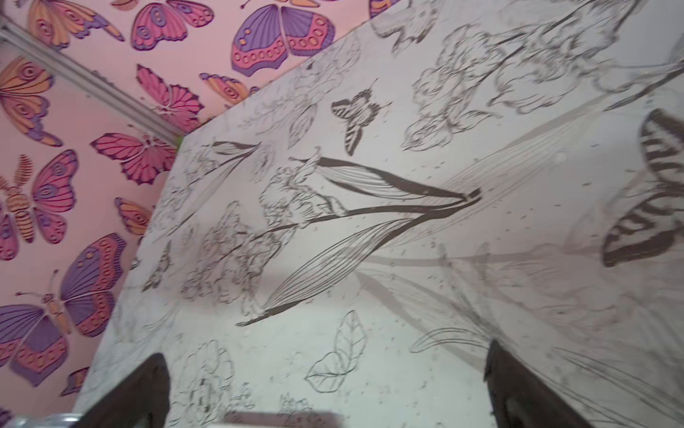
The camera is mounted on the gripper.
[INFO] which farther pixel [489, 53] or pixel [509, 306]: pixel [489, 53]
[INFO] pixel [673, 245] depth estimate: 169 mm
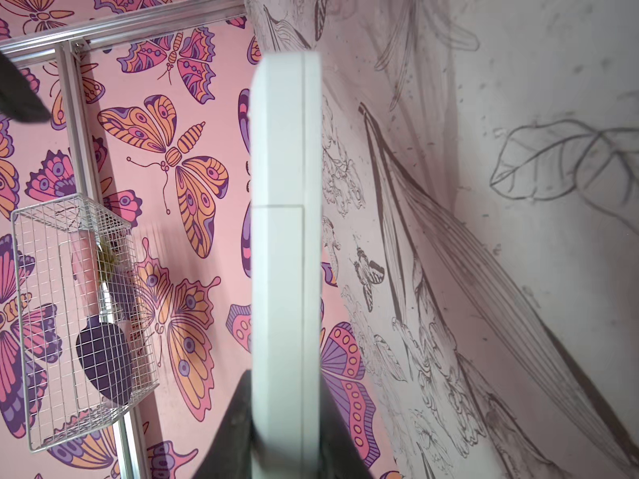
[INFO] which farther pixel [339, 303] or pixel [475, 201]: pixel [339, 303]
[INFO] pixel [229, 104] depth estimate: 554 mm
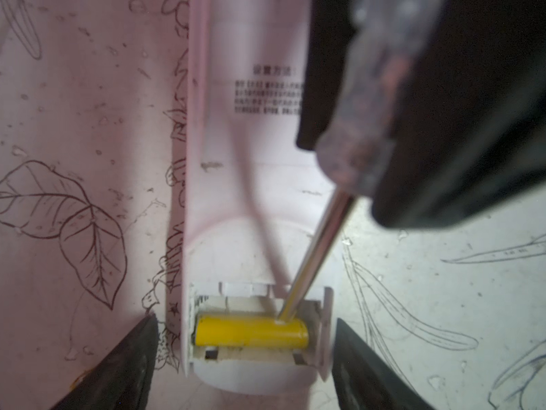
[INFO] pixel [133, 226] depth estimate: 87 mm
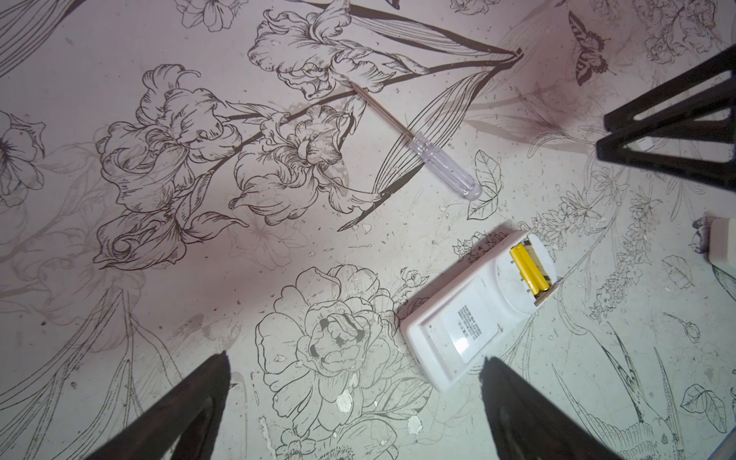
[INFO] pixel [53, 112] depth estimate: 172 mm
